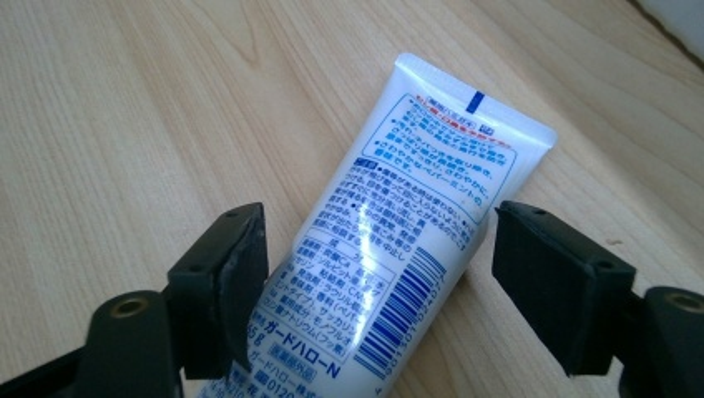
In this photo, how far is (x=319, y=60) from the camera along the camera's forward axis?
5.68 inches

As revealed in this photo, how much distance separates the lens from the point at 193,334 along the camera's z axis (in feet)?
0.214

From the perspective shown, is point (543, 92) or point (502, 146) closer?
point (502, 146)

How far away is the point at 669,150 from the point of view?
0.127 m

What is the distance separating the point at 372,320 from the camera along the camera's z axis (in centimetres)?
8.8

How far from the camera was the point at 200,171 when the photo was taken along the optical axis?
0.433ft

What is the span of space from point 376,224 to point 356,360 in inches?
1.32

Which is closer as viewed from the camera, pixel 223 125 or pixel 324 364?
pixel 324 364

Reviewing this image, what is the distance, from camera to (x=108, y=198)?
0.130m

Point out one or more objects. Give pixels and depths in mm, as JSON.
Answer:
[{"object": "white cream tube", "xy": [397, 249], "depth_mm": 93}]

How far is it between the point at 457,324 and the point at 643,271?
2.49 inches

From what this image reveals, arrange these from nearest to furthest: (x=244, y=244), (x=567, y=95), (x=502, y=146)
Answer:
(x=244, y=244) < (x=502, y=146) < (x=567, y=95)

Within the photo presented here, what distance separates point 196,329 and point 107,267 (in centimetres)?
8.1

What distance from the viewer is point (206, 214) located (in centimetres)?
12.7

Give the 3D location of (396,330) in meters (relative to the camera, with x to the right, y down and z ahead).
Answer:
(0.011, 0.033, 0.090)

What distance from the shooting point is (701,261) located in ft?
0.379

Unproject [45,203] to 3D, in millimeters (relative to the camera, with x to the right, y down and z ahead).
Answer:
(-111, 1, 131)

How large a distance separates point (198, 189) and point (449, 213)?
8.8 centimetres
